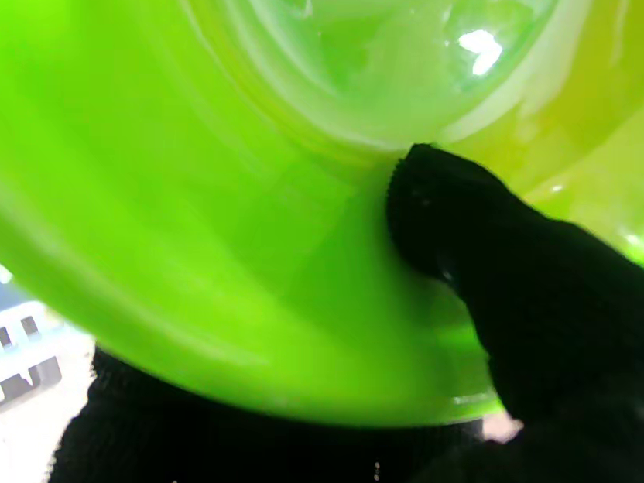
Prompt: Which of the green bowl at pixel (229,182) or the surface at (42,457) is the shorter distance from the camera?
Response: the green bowl at pixel (229,182)

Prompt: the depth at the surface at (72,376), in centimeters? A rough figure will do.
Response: 47 cm

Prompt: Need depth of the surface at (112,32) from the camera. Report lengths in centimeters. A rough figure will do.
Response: 9 cm

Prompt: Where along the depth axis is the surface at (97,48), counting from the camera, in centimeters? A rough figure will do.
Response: 8 cm

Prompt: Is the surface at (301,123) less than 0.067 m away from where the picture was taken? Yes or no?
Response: no

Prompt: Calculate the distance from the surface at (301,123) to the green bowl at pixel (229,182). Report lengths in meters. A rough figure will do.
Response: 0.03 m

